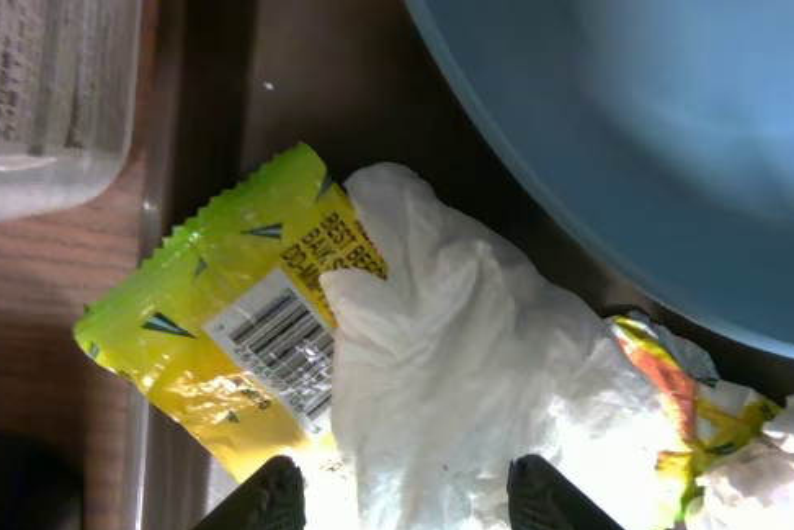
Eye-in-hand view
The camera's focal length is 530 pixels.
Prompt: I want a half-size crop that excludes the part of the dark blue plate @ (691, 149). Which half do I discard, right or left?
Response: right

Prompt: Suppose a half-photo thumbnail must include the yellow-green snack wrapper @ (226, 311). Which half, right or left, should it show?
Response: left

